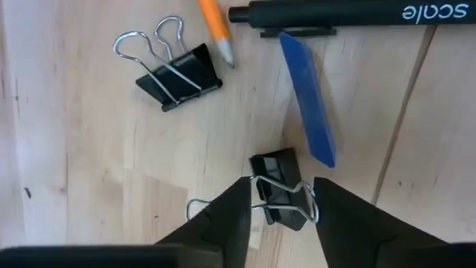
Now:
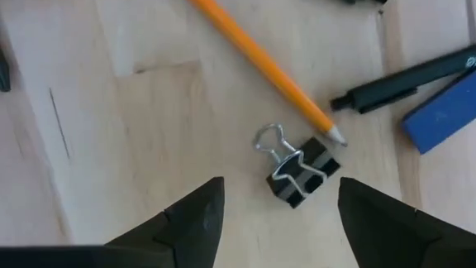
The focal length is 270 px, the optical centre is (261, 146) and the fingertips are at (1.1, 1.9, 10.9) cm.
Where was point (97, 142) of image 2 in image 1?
out of view
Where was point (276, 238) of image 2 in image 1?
[150, 138]
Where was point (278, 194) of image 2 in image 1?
[149, 91]
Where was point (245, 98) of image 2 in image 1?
out of view
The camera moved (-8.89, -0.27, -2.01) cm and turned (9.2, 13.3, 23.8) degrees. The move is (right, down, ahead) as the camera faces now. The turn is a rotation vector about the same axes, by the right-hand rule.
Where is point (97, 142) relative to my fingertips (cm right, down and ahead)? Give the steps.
Match in image 1: out of view, so can't triangulate
Depth by eye ≈ 13.4 cm
Right of the camera = (x − centre x) × depth ÷ focal length = (97 − 261) × 13.4 ÷ 270 = -8.1 cm
Down from the camera = (y − centre y) × depth ÷ focal length = (142 − 146) × 13.4 ÷ 270 = -0.2 cm
Offset = (right, down, depth) − fingertips = (-8.1, -0.2, 13.4) − (1.1, 1.9, 10.9) = (-9.2, -2.1, 2.5) cm
Between the fingers? no
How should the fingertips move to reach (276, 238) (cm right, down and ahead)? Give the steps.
Match in image 1: (150, 138)
Lens distortion: small
Without the rotation = (150, 138) rotated by (-9.2, -13.3, -23.8) degrees = (83, 250)
Parallax in x = 83 − 276 = -193 px
Pixels from centre = 83 − 261 = -178 px
Depth = (focal length × move right − pixels from centre × move ahead) ÷ parallax = (270 × (-8.89) − (-178) × (-2.01)) ÷ (-193) = (-2400.3 − 357.78) ÷ (-193) = -2758.08 ÷ (-193) = 14.3 cm
Right of the camera = (x − centre x) × depth ÷ focal length = (276 − 261) × 14.3 ÷ 270 = 0.8 cm
Down from the camera = (y − centre y) × depth ÷ focal length = (238 − 146) × 14.3 ÷ 270 = 4.9 cm
Offset = (right, down, depth) − fingertips = (0.8, 4.9, 14.3) − (1.1, 1.9, 10.9) = (-0.3, 3.0, 3.4) cm
Between the fingers? no
